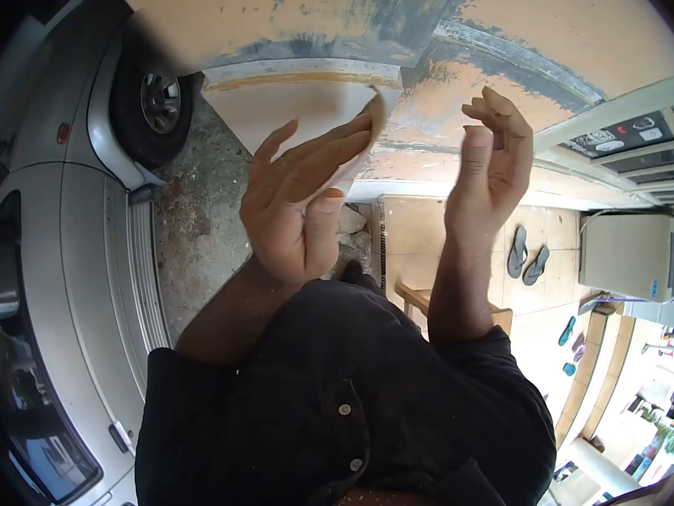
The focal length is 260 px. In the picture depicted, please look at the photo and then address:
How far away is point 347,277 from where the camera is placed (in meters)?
1.401

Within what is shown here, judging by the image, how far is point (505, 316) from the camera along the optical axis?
2.356ft

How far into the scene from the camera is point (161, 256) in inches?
52.66

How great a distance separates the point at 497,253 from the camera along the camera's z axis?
1218mm

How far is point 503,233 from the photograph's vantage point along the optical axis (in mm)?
1237

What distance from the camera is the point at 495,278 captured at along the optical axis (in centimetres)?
123.7

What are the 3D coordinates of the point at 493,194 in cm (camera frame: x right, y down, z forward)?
(12.5, -4.7, 17.6)

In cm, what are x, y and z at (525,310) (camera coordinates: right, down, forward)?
(116.3, 35.4, 125.5)

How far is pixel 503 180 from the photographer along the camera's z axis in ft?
0.565

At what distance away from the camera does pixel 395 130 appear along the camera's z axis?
0.408m

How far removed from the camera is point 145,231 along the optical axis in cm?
101.0

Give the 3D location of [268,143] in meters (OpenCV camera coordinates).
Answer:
(-0.053, -0.084, 0.182)

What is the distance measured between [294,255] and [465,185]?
13.6 centimetres
